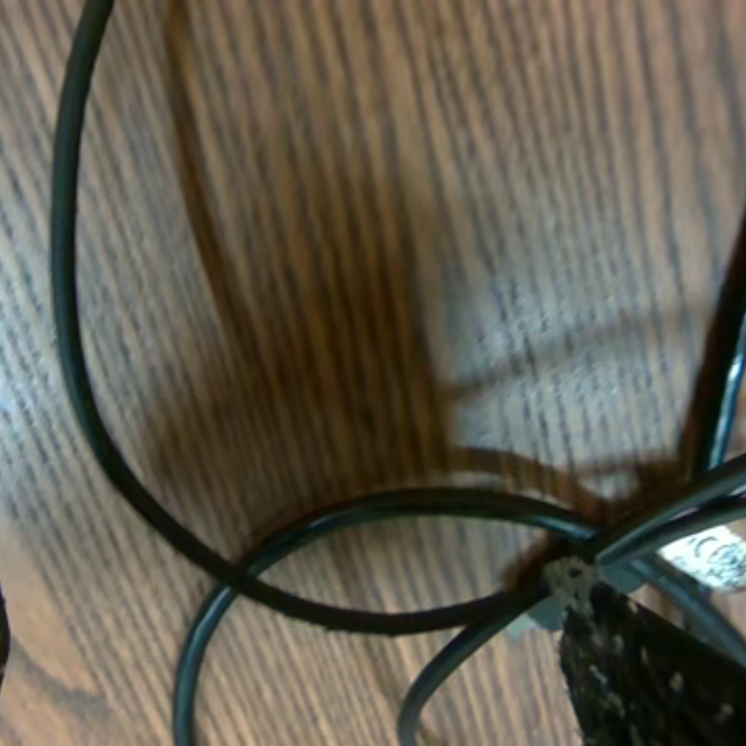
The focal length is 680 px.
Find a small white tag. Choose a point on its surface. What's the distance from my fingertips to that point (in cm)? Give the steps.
Where the fingertips would meet: at (283, 612), depth ≈ 9.5 cm
Small white tag: at (713, 556), depth ≈ 12.7 cm
Ahead = object depth − fingertip depth = 12.7 − 9.5 = 3.2 cm
Right of the fingertips ≈ 8.2 cm
Down from the fingertips ≈ 0.1 cm
Distance = √(ahead² + right² + down²) = √(3.2² + 8.2² + 0.1²) = 8.8 cm
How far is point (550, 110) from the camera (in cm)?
10.6
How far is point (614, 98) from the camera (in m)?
0.106
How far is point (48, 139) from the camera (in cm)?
10.6
